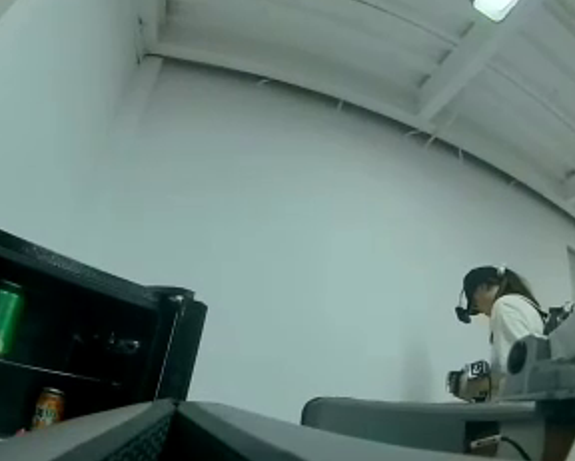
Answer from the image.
* **point x=134, y=54 distance from lens:** 1.6 m
* **measured depth of point x=108, y=134:** 1.5 m
* **camera distance point x=88, y=240 minus point x=26, y=292:** 0.9 m
* **d(point x=88, y=240, point x=320, y=134):** 1.6 m
* **nearest pick (point x=310, y=224, point x=320, y=134):** point x=310, y=224
* **3D distance between point x=108, y=134 and point x=26, y=292:** 1.5 m
* **range to point x=160, y=244:** 1.4 m
